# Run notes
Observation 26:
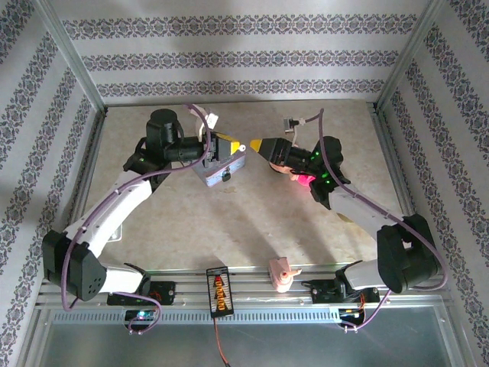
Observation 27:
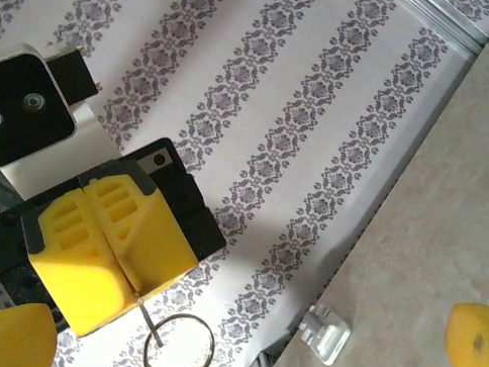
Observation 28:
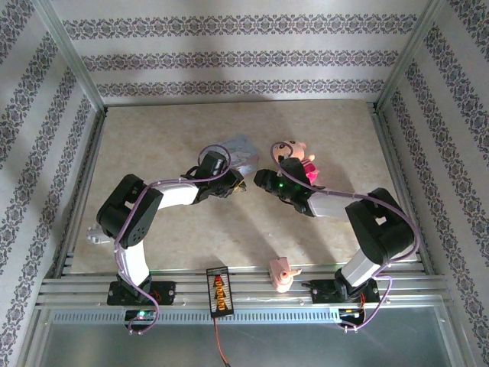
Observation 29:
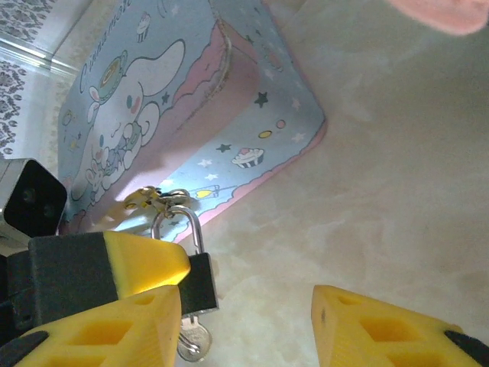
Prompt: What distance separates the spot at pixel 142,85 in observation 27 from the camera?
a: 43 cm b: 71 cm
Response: b

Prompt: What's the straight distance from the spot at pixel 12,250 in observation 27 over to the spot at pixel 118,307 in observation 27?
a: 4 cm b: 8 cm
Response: b

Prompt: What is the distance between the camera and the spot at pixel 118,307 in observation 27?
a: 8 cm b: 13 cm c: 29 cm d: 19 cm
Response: b

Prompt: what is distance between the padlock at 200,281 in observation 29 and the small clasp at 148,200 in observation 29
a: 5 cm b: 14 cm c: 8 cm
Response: a

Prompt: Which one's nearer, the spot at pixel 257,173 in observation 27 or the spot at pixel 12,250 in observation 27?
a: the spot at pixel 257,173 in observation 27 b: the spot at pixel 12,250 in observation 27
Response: b

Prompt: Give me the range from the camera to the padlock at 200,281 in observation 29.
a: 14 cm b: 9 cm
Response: a

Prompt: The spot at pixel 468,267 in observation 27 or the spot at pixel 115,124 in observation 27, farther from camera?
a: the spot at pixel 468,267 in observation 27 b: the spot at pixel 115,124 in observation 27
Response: b

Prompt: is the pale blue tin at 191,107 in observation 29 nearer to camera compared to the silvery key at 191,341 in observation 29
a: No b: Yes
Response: b

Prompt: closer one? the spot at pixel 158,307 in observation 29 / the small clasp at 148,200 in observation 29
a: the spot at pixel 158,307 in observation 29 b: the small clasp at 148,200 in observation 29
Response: a

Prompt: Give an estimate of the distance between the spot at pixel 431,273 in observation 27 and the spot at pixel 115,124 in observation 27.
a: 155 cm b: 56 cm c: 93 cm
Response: b

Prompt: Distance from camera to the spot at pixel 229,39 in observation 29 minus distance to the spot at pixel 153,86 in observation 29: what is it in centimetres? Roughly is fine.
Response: -3 cm.

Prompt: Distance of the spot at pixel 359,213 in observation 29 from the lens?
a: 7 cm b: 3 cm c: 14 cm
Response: c

